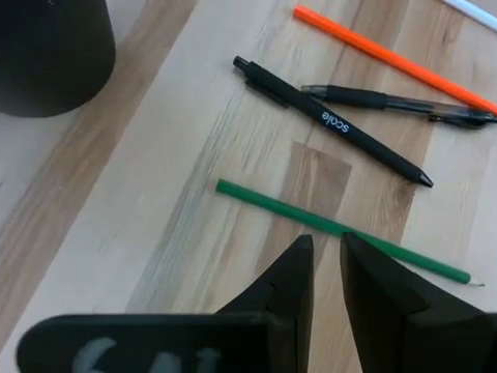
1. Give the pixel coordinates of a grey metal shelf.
I don't see any grey metal shelf in this image.
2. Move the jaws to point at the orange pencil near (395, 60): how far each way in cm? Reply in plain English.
Roughly 5.8 cm right and 6.0 cm up.
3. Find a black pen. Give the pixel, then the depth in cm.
(331, 120), 20.7 cm
